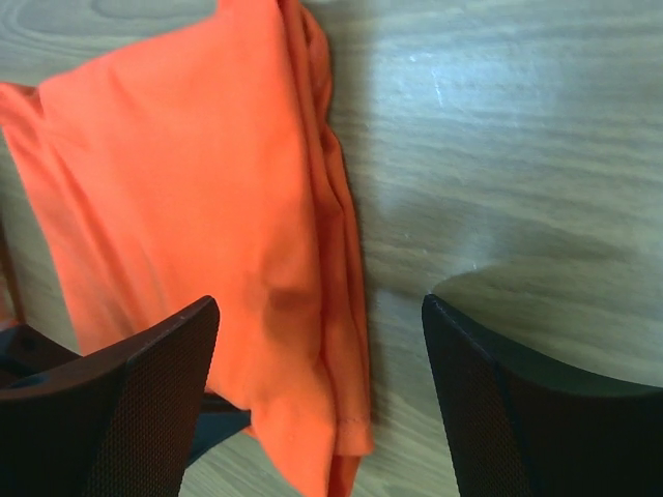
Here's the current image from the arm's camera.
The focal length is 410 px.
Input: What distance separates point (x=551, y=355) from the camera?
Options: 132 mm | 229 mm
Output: 132 mm
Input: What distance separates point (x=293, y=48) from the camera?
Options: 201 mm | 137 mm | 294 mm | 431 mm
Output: 137 mm
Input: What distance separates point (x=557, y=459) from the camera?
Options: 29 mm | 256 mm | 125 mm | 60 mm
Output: 60 mm
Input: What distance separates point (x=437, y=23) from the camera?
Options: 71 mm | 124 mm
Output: 124 mm
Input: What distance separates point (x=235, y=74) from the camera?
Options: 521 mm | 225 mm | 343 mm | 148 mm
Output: 148 mm
